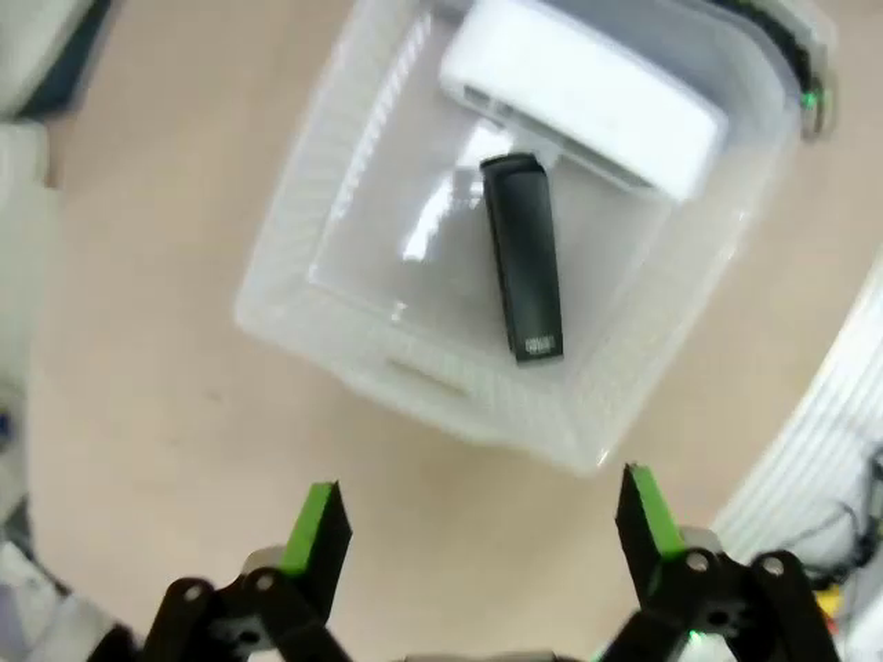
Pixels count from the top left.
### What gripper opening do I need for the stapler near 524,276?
3.3 cm

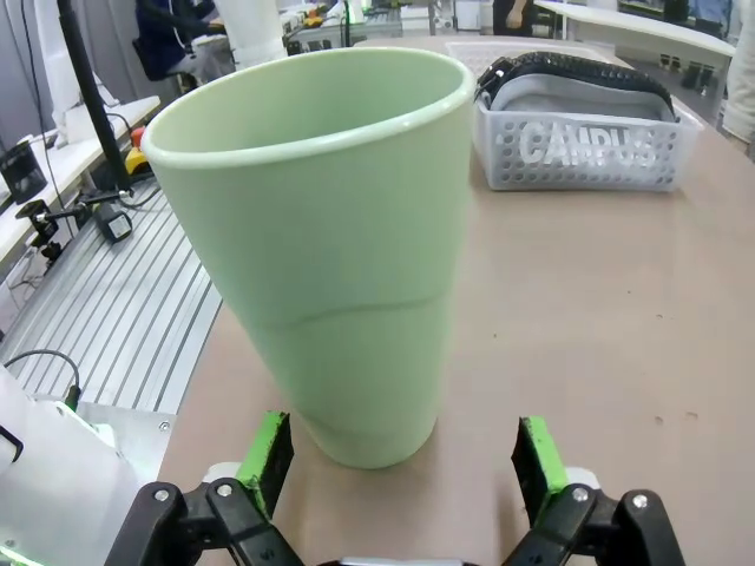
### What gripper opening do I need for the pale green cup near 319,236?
6.9 cm

